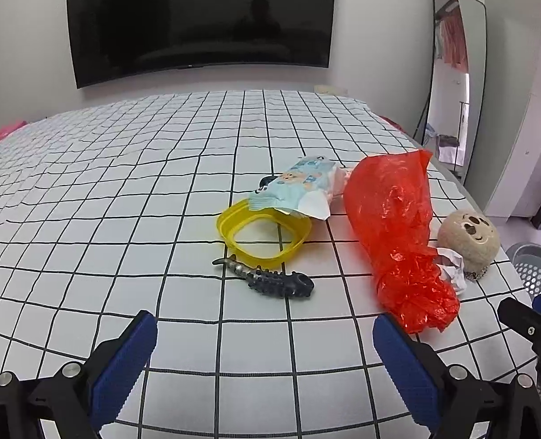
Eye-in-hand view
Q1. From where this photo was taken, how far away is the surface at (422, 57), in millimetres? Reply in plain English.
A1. The camera sees the surface at (422, 57) at a depth of 1198 mm.

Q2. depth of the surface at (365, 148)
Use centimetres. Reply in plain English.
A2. Measured from the camera, the surface at (365, 148) is 40.5 cm away.

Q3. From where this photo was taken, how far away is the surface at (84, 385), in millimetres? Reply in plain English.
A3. The depth of the surface at (84, 385) is 54 mm.

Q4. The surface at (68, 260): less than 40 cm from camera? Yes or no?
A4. Yes.

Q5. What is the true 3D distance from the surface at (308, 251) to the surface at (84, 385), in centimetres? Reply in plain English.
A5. Measured point to point, the surface at (308, 251) and the surface at (84, 385) are 19.8 cm apart.

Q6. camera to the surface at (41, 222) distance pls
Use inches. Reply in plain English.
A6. In camera coordinates, the surface at (41, 222) has a depth of 9.7 in.

